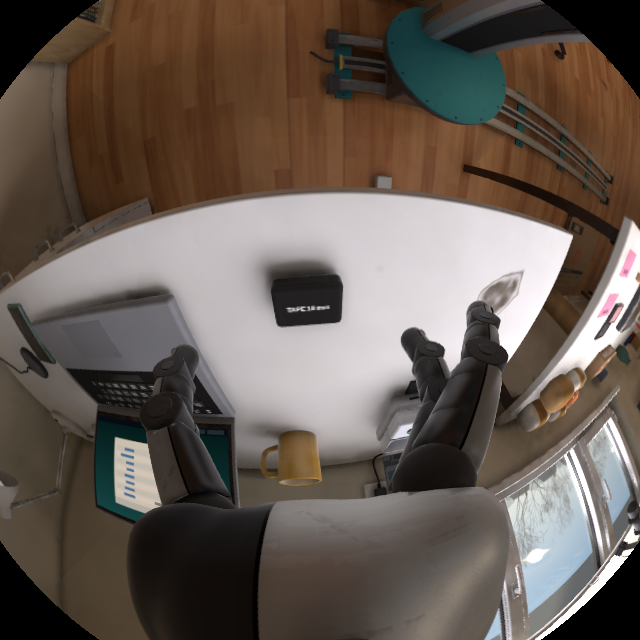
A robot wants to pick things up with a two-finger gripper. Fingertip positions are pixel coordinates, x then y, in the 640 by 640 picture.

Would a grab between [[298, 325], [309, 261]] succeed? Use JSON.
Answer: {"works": true}

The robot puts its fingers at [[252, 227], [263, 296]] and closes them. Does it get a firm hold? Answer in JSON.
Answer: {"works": false, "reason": "slips"}

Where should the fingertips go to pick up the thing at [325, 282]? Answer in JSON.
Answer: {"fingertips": [[301, 253], [312, 330]]}

